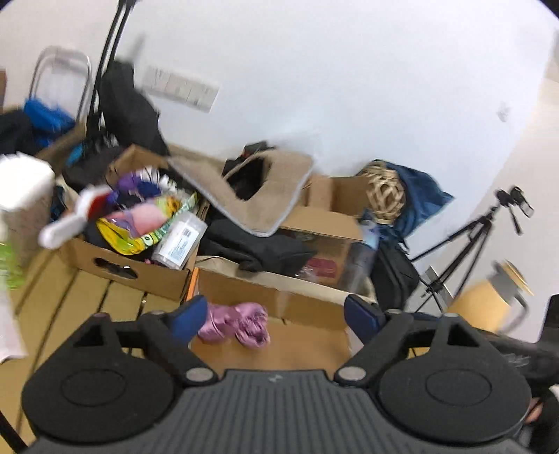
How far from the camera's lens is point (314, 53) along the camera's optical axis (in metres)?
0.676

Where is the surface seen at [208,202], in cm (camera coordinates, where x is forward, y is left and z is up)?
(49.9, 13.5, 6.5)

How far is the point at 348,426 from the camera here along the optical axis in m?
0.041

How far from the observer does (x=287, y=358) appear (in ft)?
1.236

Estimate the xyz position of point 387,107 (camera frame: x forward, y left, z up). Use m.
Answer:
(0.799, -0.397, 0.460)

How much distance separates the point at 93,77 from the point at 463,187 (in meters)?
1.617

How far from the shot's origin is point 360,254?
2.101 ft

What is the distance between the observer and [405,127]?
2.784 ft

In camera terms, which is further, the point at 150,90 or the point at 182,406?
the point at 150,90

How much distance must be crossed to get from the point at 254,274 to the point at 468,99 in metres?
1.125

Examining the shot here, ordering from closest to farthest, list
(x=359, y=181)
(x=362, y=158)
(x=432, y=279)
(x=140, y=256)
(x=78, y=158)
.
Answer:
(x=140, y=256) < (x=78, y=158) < (x=359, y=181) < (x=362, y=158) < (x=432, y=279)

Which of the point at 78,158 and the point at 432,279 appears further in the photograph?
the point at 432,279

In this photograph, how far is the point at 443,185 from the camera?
1.017m

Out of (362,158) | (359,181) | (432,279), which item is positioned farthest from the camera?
(432,279)

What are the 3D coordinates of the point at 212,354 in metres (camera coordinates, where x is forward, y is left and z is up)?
(0.323, 0.089, -0.164)

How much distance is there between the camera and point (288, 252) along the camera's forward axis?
469 millimetres

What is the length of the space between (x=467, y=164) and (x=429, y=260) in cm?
56.8

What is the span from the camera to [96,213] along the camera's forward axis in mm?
319

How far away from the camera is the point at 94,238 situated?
0.302 metres

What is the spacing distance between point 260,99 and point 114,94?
0.450m

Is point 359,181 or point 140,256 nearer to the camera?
point 140,256

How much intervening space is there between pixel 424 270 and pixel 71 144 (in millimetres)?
1698

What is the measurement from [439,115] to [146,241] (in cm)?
108.8
